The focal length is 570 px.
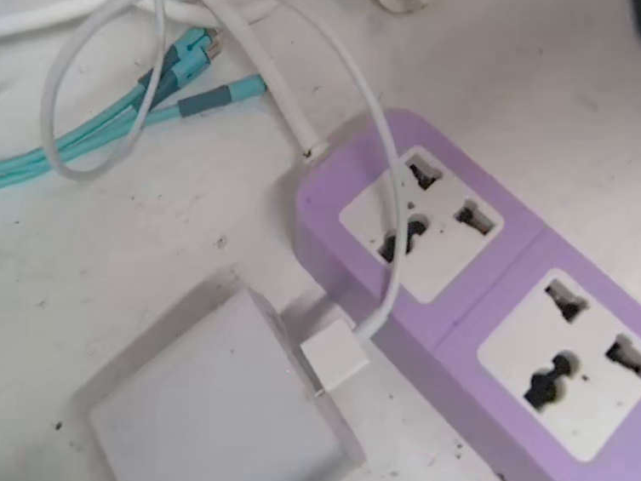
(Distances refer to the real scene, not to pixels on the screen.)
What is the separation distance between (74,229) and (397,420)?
0.393ft

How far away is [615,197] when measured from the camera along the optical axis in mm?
198

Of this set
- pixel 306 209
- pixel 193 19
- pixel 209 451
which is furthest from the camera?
pixel 193 19

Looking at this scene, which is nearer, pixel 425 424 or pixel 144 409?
pixel 144 409

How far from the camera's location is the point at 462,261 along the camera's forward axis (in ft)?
0.511

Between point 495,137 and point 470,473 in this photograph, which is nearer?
point 470,473

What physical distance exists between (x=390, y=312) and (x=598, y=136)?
11.1cm

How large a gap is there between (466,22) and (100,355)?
17.7 cm

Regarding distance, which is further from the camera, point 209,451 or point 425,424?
point 425,424

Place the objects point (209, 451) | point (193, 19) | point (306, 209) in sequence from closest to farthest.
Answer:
point (209, 451)
point (306, 209)
point (193, 19)

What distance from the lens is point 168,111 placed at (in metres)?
0.204

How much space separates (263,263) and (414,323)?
5.9 cm

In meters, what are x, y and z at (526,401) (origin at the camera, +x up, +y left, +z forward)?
(-0.036, -0.050, 0.142)

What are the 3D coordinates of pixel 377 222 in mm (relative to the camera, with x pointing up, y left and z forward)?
(5, -15, 160)

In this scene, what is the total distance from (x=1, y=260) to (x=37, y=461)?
0.063 m

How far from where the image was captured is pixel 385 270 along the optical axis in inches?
6.10

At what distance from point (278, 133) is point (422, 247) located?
7.6cm

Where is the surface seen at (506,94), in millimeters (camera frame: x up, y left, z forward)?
(50, -68, 214)

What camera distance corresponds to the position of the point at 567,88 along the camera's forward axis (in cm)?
21.5

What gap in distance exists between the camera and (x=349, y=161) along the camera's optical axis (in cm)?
16.7

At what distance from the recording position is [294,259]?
0.617 feet

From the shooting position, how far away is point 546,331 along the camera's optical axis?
0.149 m

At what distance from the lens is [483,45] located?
0.223 metres
